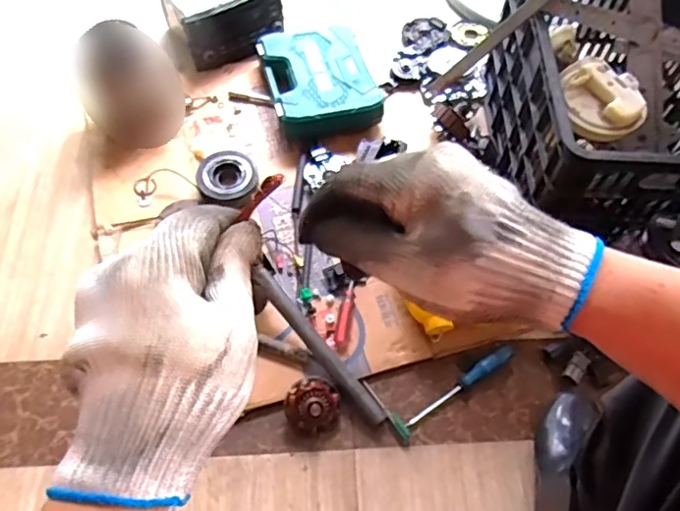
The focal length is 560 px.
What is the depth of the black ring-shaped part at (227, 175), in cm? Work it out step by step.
Endpoints: (196, 179), (258, 179)
Physical size ≈ 10.7 cm
Size in the image = 258 − 196 = 62 px
Distance = focal length × physical size / size in the image = 560 × 10.7 / 62 = 96.6 cm
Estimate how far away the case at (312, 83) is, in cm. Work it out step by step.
Endpoints: (305, 30), (339, 133)
Physical size ≈ 20.4 cm
Size in the image = √((339 − 305)² + (133 − 30)²) = 108 px
Distance = focal length × physical size / size in the image = 560 × 20.4 / 108 = 105.8 cm
